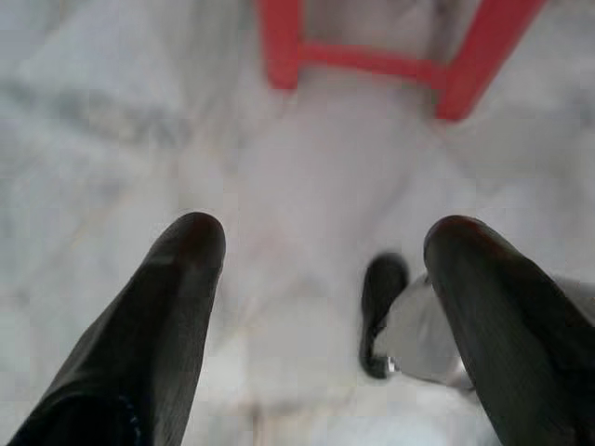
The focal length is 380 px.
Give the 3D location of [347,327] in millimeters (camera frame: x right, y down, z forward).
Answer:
(74, 170, 601)

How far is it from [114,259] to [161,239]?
616 mm

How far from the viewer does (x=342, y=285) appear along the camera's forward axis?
0.605 metres

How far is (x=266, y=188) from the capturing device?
0.622 meters

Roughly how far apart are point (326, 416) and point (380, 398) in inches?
3.61

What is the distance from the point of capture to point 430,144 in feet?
2.005

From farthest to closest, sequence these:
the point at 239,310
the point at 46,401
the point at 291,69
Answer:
1. the point at 239,310
2. the point at 291,69
3. the point at 46,401

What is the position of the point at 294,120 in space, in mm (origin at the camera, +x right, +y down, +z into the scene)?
(-12, -171, 627)

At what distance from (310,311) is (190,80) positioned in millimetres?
444

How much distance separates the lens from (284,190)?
0.620 m

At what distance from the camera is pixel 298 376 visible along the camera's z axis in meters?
0.604

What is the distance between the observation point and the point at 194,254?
8.4 cm

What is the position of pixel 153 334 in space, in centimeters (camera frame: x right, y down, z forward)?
(-2.4, 1.8, 6.1)

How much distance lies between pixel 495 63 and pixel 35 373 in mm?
856

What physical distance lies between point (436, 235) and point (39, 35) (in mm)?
905

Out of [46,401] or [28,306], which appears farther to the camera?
[28,306]

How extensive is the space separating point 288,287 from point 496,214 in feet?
1.173

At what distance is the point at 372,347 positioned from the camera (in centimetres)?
56.9

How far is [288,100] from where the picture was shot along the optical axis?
629 millimetres

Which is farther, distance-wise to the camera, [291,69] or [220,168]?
[220,168]

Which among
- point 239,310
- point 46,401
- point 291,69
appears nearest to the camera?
point 46,401

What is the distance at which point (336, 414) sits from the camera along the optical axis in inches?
23.50
